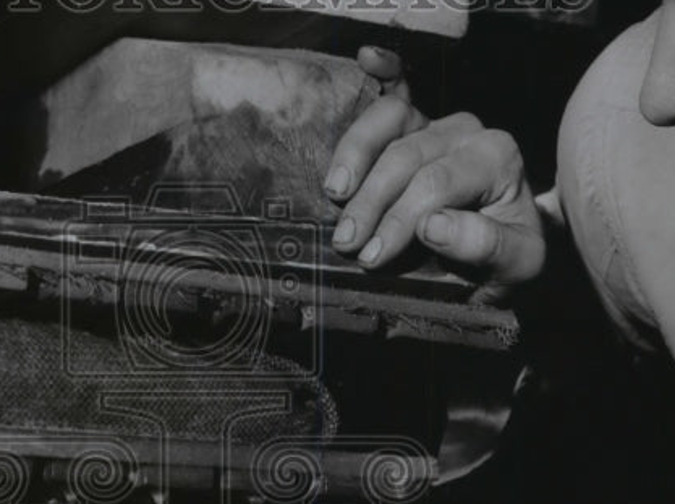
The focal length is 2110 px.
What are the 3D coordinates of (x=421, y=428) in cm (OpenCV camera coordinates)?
(4, 9, 111)

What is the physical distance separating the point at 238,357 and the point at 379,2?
213 millimetres

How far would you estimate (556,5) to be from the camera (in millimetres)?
1203

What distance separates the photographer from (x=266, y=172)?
1078mm

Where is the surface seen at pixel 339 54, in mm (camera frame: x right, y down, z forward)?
(1, -105, 1122)

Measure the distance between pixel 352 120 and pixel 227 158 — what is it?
78 millimetres

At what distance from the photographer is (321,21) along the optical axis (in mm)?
1114

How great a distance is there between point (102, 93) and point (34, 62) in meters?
0.04

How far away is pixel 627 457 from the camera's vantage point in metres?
1.19

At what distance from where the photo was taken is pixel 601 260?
120 centimetres

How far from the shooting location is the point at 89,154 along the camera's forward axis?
1070 millimetres

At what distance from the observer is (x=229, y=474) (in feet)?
3.41

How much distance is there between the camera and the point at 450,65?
3.80ft

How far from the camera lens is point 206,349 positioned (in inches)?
41.0

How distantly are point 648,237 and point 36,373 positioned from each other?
14.2 inches

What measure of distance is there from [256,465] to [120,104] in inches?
7.8

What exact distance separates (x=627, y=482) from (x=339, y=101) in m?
0.27

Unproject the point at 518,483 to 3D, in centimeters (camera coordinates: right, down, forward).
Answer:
(10, 13, 118)
